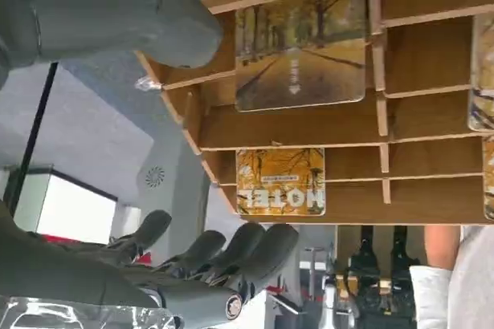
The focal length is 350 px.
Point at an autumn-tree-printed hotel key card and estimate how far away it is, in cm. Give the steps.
Location: (279, 173)
Edge pixels: (237, 183), (324, 181)
Span in the image = √((324 - 237)² + (183 - 181)²) = 87 px
Real span ≈ 5.3 cm
Depth = focal length · real span / span in the image = 350 · 5.3 / 87 = 21.3 cm
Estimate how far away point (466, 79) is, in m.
0.138
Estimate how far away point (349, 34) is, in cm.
13.8
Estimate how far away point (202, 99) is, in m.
0.210
